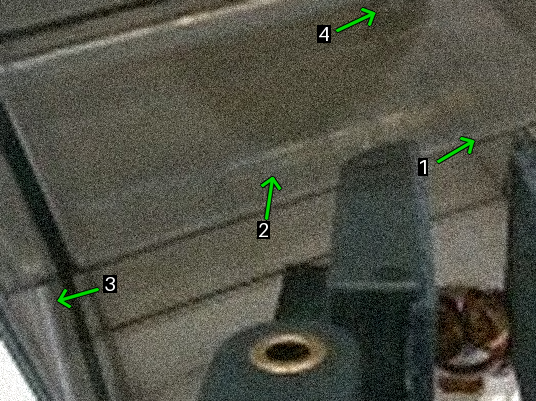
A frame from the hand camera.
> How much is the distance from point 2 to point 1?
2.8 centimetres
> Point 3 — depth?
11.4 centimetres
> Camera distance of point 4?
10.0 centimetres
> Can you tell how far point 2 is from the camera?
10.6 centimetres
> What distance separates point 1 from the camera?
11.4 centimetres
